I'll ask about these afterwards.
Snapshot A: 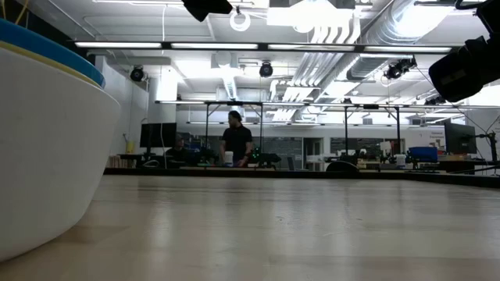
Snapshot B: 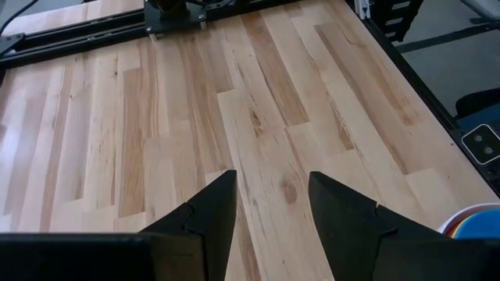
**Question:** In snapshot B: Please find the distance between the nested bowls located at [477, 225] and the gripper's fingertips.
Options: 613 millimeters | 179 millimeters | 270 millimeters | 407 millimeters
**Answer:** 270 millimeters

